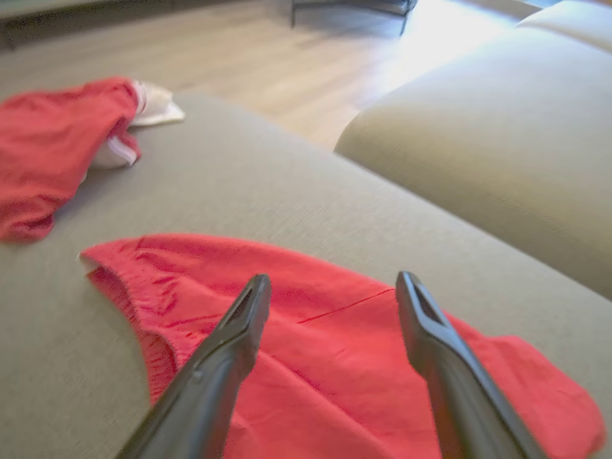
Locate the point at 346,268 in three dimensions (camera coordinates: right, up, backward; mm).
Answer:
(39, -37, -300)

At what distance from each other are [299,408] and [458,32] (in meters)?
2.477

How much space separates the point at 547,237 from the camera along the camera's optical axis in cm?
43.7

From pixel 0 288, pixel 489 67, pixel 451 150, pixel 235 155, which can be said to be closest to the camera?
pixel 0 288

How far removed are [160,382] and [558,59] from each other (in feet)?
3.974

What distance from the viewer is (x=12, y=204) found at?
0.991 feet

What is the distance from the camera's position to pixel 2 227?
303mm

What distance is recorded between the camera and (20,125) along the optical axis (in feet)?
1.127

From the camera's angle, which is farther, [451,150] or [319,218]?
[451,150]

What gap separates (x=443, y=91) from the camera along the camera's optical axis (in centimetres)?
64.2

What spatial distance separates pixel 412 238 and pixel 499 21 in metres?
2.839

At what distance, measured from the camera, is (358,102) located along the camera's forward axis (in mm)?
1284

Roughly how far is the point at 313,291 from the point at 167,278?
0.120 metres

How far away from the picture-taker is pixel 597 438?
20.3 cm

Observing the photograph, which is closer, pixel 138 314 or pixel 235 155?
pixel 138 314

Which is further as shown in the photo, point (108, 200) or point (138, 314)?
point (108, 200)

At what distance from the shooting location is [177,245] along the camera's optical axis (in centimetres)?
28.7

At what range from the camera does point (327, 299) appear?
26.1 cm

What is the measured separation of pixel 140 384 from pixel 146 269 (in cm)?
8.9

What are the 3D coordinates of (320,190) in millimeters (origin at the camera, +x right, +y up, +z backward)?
(18, 46, -379)

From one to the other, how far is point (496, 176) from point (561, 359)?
0.307 m

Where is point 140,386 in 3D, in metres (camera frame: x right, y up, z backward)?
(-0.116, -0.110, -0.228)

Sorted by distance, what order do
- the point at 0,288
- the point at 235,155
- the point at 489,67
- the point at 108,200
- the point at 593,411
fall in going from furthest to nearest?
the point at 489,67 > the point at 235,155 > the point at 108,200 > the point at 0,288 > the point at 593,411
